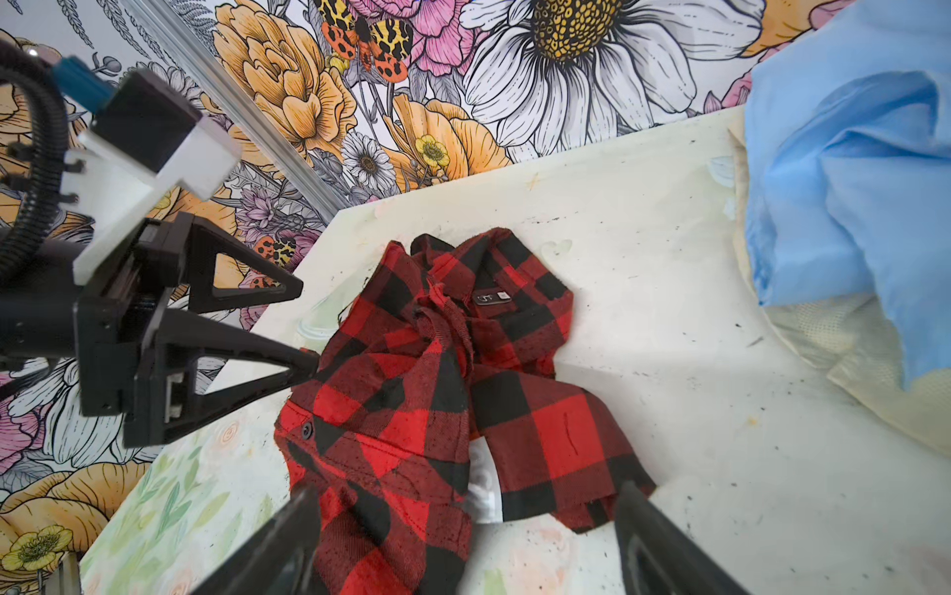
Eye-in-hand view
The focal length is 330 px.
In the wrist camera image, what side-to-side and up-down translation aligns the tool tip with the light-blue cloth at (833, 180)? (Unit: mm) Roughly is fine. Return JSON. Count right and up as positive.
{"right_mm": 204, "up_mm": 67}
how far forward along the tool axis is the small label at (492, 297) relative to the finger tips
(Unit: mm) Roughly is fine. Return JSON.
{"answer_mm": 247}
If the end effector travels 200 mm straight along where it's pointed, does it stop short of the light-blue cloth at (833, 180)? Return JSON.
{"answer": false}
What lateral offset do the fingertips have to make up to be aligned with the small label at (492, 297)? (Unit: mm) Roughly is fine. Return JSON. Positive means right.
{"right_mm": 30}
